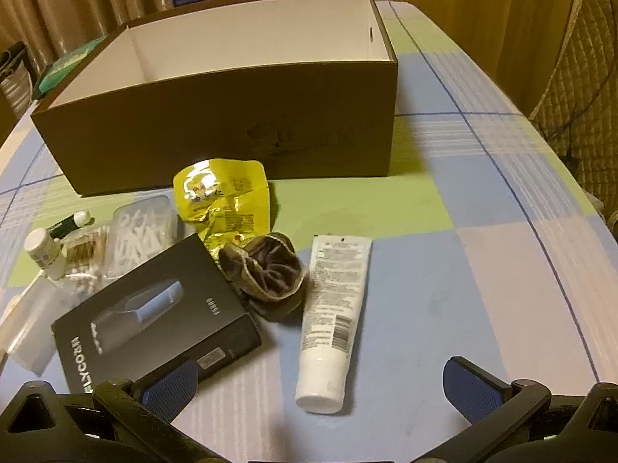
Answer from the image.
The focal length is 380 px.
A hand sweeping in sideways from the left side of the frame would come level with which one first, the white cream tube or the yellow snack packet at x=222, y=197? the yellow snack packet
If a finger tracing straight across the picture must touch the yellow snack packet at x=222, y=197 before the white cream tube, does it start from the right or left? left
